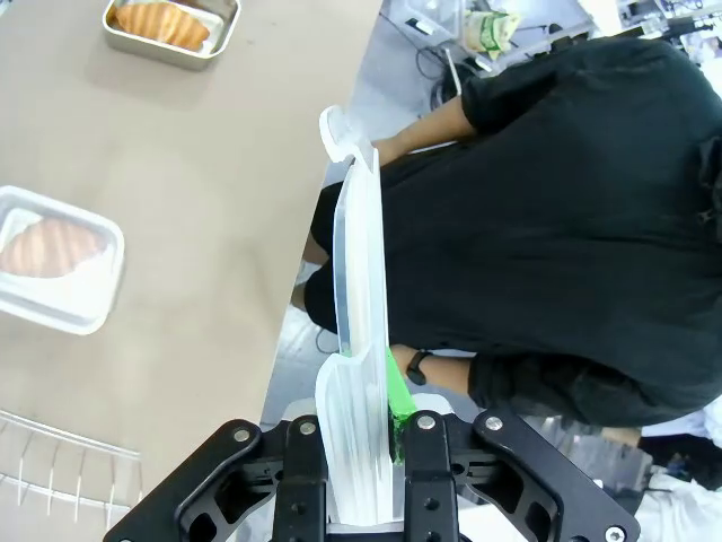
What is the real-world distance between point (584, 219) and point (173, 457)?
572 millimetres

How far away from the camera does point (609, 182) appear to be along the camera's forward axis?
33.9 centimetres

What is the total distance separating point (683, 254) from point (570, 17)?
9.749 feet

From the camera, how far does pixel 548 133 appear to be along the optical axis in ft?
1.24

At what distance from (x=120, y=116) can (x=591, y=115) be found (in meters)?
0.56

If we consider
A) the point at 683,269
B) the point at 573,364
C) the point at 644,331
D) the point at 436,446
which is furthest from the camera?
the point at 573,364

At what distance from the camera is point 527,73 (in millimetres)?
426

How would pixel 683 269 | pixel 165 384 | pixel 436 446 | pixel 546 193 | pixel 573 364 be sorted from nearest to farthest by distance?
pixel 436 446
pixel 683 269
pixel 546 193
pixel 573 364
pixel 165 384

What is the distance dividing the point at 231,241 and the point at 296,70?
294 mm

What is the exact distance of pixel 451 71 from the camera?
197.0 centimetres

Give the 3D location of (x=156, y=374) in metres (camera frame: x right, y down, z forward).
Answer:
(-0.263, 0.120, 0.476)

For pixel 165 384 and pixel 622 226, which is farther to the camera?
pixel 165 384

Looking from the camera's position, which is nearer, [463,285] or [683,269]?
[683,269]

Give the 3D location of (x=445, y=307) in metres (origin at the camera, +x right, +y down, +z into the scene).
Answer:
(0.104, 0.033, 0.500)

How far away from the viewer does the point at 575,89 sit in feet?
1.19

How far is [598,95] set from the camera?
0.34 meters

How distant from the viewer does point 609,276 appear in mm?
348

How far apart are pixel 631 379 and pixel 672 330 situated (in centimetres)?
8.5

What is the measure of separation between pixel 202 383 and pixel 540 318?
1.392 ft

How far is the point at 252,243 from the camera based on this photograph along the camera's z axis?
1.811ft

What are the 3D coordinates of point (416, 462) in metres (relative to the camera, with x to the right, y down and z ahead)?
(0.013, 0.043, 0.091)

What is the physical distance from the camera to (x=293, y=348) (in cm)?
151.5

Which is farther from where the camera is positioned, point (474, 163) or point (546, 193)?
point (474, 163)
